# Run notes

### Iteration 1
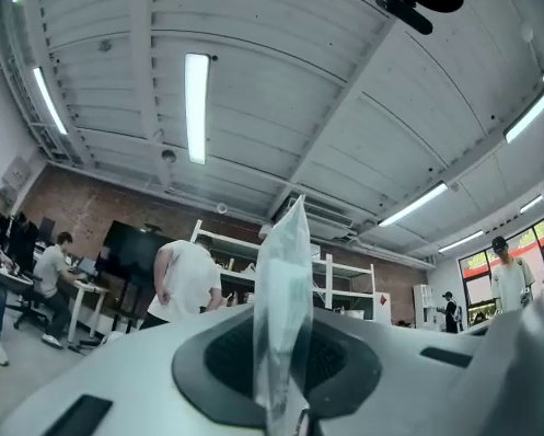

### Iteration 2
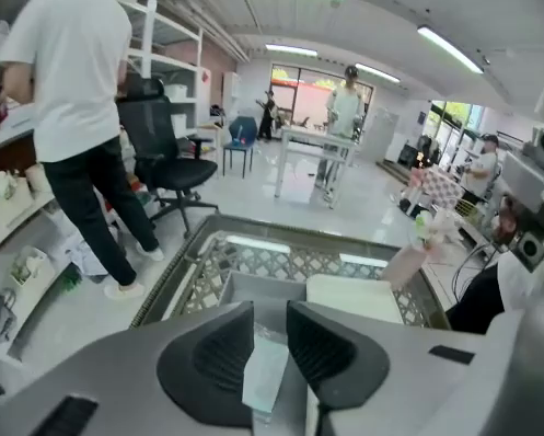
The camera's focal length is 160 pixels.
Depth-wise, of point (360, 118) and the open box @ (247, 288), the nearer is the open box @ (247, 288).
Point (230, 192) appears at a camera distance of 2.03 m.
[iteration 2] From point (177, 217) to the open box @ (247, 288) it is 1.46 m.
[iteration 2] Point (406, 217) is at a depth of 2.17 m.
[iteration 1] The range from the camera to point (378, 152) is 1.85 m.
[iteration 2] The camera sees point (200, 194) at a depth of 1.90 m.
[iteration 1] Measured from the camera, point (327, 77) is 1.25 m away.
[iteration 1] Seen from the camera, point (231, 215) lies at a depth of 3.02 m.
